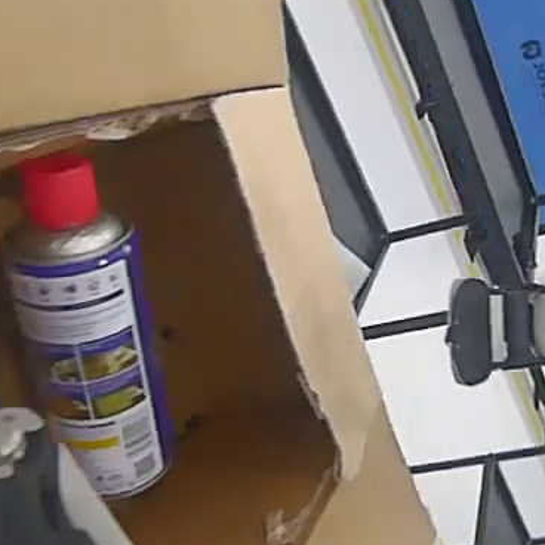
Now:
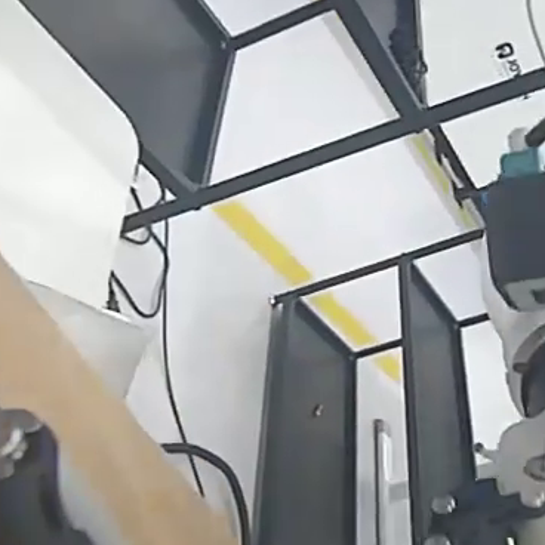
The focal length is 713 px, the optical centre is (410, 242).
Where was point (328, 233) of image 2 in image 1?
[425, 428]
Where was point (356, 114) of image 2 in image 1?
hidden
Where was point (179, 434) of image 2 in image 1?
out of view
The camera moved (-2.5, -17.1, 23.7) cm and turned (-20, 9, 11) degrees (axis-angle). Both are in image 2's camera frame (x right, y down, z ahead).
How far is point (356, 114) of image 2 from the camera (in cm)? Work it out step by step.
In image 1: hidden, so can't triangulate
Estimated depth ~ 290.3 cm
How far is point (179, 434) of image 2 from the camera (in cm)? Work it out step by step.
In image 1: out of view, so can't triangulate
Estimated depth ~ 142.3 cm
